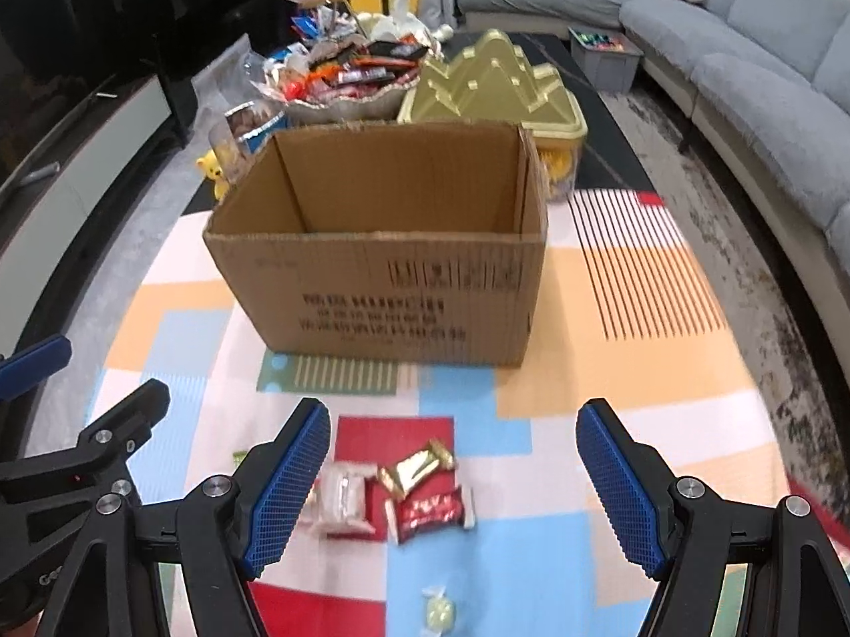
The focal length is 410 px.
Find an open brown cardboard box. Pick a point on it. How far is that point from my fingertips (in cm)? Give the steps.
Where the fingertips would meet: pixel (456, 404), depth ≈ 12.9 cm
Open brown cardboard box: pixel (394, 292), depth ≈ 26.9 cm
Forward = object depth - fingertip depth = 26.9 - 12.9 = 14.0 cm
Right of the fingertips ≈ -3.9 cm
Down from the fingertips ≈ -3.5 cm
Distance = √(forward² + right² + down²) = √(14.0² + (-3.9)² + (-3.5)²) = 14.9 cm
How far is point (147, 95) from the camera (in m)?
1.151
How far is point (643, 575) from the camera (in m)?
0.225
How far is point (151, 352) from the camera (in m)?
0.363
